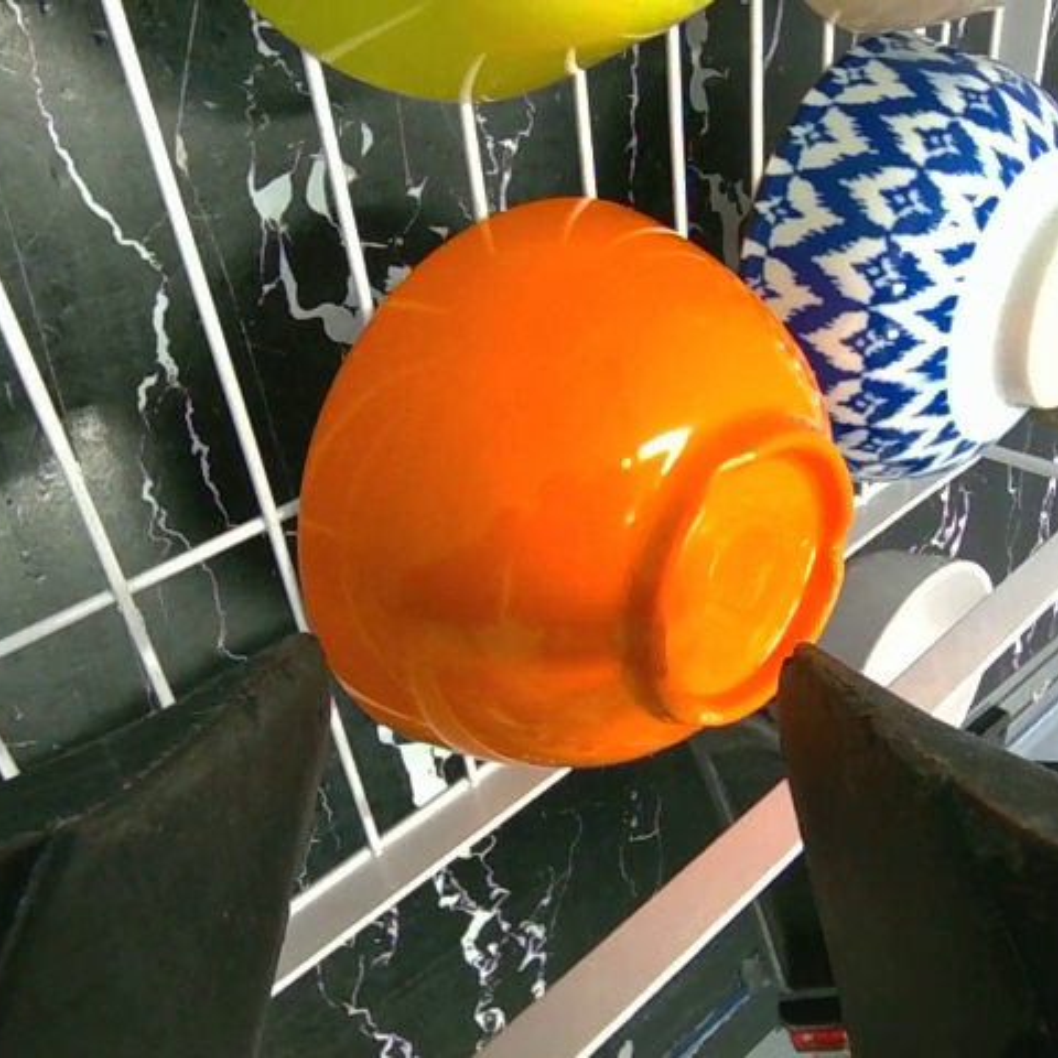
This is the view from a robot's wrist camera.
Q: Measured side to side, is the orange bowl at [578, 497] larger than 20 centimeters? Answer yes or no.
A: No.
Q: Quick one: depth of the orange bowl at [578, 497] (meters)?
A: 0.15 meters.
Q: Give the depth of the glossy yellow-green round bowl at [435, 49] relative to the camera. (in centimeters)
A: 14 centimeters.
